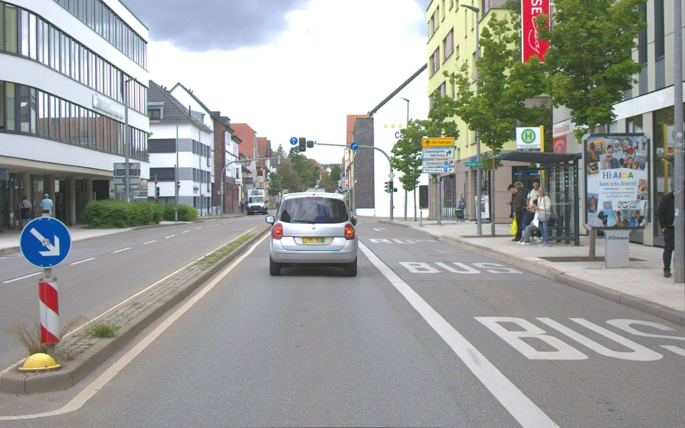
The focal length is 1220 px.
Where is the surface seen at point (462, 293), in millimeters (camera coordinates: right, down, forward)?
(1938, 1316, 19338)

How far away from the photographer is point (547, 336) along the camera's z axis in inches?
533

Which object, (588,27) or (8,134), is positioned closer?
(588,27)

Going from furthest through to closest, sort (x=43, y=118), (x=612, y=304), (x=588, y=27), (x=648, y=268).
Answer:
1. (x=43, y=118)
2. (x=588, y=27)
3. (x=648, y=268)
4. (x=612, y=304)

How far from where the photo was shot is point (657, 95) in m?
31.3

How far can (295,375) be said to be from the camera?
10.5m

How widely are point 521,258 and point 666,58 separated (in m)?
6.99

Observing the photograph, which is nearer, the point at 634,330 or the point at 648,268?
the point at 634,330

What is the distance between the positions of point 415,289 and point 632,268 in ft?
17.9

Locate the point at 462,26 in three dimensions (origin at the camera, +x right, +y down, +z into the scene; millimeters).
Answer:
(7722, -11551, 77481)

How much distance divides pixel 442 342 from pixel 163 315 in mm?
3502

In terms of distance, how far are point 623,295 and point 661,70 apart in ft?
46.8

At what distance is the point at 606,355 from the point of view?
1201 cm

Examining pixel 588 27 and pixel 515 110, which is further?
pixel 515 110

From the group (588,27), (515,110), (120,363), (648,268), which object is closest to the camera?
(120,363)

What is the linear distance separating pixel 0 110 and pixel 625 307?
143ft

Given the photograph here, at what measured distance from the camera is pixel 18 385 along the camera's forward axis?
9.17 metres

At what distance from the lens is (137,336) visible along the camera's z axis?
12.3 metres

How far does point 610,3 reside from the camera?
2619cm

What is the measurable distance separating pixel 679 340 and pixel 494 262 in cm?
1462

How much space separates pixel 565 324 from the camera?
1490 centimetres

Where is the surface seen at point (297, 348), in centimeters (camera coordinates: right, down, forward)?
(-43, 137, 1210)

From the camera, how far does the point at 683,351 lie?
12465 millimetres
